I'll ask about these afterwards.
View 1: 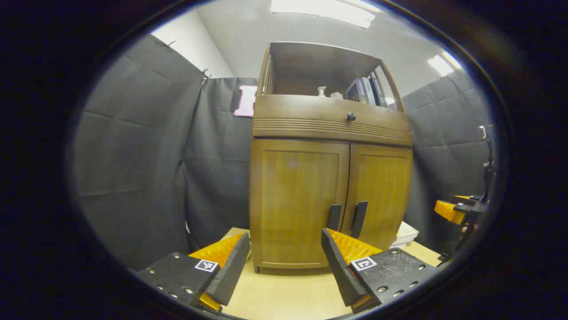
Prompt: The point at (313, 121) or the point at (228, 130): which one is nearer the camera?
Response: The point at (313, 121) and the point at (228, 130) differ in depth, and the closer of them is the point at (313, 121).

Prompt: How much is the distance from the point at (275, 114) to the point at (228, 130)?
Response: A straight line from the point at (275, 114) to the point at (228, 130) would be 481 millimetres long.

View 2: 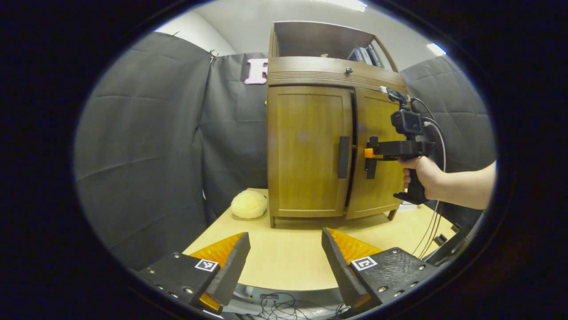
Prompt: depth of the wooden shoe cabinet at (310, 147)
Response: The wooden shoe cabinet at (310, 147) appears at a camera distance of 230 millimetres.

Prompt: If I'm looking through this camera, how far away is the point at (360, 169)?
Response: From where the picture was taken, the point at (360, 169) is about 230 millimetres away.

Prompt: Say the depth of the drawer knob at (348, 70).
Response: The camera's distance to the drawer knob at (348, 70) comes out to 183 millimetres.

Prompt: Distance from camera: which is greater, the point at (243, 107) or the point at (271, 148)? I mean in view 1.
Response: Depth comparison of the point at (243, 107) and the point at (271, 148): the farther is the point at (243, 107).

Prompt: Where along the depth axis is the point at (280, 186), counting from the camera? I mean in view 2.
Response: The point at (280, 186) lies at roughly 249 millimetres from the camera.

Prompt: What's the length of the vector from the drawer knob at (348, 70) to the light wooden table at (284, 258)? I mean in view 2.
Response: Measured point to point, the drawer knob at (348, 70) and the light wooden table at (284, 258) are 383 millimetres apart.

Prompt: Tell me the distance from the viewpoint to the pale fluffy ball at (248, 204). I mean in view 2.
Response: Looking through the camera, the pale fluffy ball at (248, 204) is about 305 millimetres away.

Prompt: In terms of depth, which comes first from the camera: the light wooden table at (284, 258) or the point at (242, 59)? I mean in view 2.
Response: Of the point at (242, 59) and the light wooden table at (284, 258), the one nearer the lens is the light wooden table at (284, 258).

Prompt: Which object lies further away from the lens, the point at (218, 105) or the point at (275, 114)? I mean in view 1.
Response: Between the point at (218, 105) and the point at (275, 114), the one lying at greater depth is the point at (218, 105).

